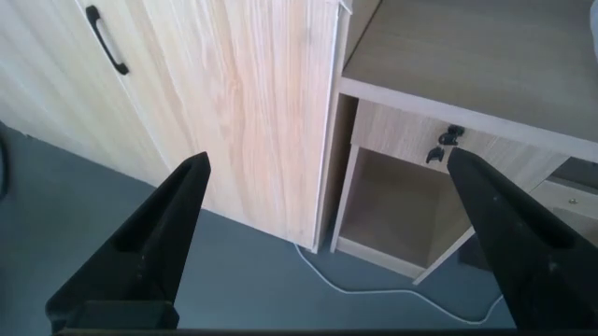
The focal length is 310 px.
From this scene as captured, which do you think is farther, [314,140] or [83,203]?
[83,203]

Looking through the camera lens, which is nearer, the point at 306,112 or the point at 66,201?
the point at 306,112

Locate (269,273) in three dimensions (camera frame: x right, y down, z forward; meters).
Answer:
(-0.094, 0.290, 0.938)

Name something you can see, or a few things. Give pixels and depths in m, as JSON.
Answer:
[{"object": "open cubby", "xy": [402, 215], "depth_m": 0.910}]

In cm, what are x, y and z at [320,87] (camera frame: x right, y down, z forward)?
(2.8, -13.0, 43.4)

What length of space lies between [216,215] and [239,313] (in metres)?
0.330

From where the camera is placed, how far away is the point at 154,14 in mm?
438

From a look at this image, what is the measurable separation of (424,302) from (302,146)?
0.653m

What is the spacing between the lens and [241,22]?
39.5 centimetres

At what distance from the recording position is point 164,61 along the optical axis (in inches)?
19.96

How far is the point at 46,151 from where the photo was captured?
50.70 inches

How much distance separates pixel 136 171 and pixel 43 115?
12.46 inches

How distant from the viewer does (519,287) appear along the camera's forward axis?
0.085 metres

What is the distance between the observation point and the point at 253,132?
1.854 feet

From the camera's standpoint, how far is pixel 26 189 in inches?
46.46

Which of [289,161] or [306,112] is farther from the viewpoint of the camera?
[289,161]

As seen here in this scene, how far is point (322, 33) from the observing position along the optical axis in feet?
1.211

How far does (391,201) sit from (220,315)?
0.603 metres
